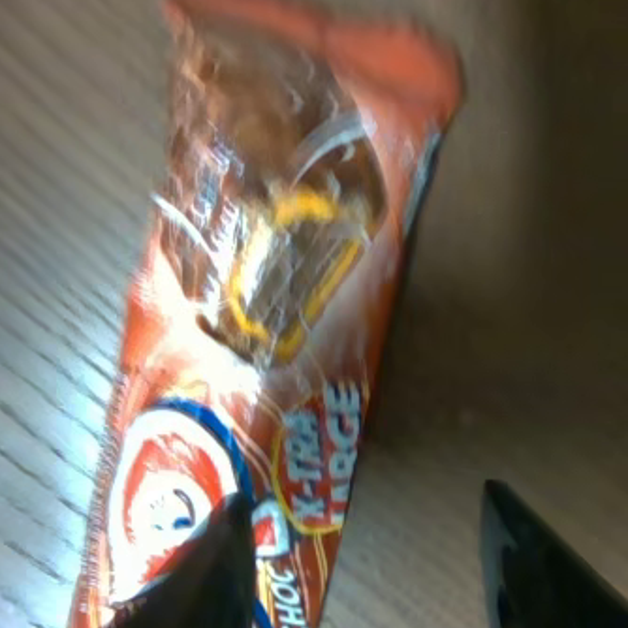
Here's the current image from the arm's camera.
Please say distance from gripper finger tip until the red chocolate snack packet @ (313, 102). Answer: ~2.8in
